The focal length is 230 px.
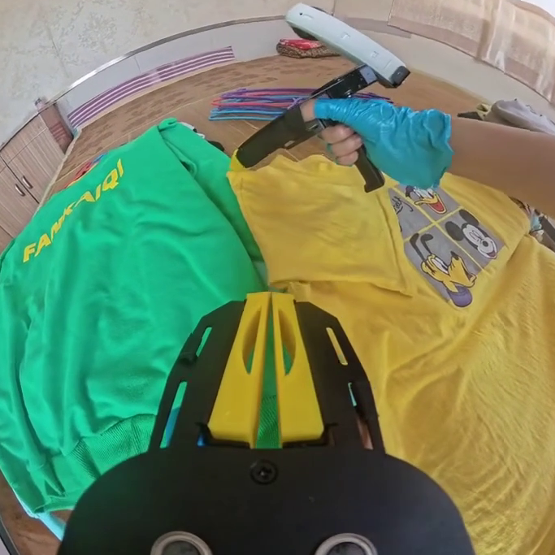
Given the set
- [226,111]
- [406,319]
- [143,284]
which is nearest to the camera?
[406,319]

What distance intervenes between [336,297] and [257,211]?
6.36 inches

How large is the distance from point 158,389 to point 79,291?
0.719ft

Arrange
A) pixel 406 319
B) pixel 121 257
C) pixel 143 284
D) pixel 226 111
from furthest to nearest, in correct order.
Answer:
1. pixel 226 111
2. pixel 121 257
3. pixel 143 284
4. pixel 406 319

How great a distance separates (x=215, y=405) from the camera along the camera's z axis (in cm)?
6.5

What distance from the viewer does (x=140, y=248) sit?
31.2 cm

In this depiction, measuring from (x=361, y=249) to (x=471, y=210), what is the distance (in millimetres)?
291

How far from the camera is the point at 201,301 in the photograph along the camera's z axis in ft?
0.871

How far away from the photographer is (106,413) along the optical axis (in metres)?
0.204

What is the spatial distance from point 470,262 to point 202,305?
1.310 ft

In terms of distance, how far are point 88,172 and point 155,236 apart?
48.0 centimetres

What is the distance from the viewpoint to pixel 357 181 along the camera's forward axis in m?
0.391

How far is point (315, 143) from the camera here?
0.513 meters

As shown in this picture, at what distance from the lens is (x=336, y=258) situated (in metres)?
0.277

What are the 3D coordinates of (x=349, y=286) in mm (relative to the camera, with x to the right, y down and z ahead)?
(85, 10, 265)

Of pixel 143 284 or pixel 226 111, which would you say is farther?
pixel 226 111

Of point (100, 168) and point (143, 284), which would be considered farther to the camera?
point (100, 168)

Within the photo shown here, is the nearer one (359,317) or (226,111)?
(359,317)

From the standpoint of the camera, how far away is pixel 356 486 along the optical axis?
0.128ft

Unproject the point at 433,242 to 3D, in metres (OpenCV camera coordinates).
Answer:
(0.246, -0.058, 0.313)

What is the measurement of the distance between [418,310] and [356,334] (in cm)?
9.9

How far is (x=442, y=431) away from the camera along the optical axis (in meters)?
0.175

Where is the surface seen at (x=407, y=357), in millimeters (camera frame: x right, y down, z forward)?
(149, 89, 228)
